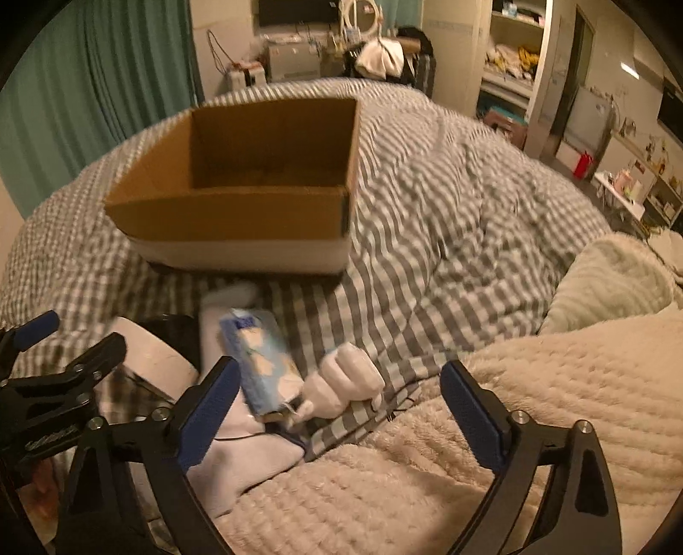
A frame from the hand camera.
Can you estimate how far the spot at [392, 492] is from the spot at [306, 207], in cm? 16.5
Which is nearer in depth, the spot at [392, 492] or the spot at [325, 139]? spot at [392, 492]
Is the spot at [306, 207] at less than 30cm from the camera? yes
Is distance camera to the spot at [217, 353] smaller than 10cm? no
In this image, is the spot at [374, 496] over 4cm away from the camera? yes
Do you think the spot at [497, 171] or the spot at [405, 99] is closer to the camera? spot at [497, 171]
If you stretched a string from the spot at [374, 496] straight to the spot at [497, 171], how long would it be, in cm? 49.2
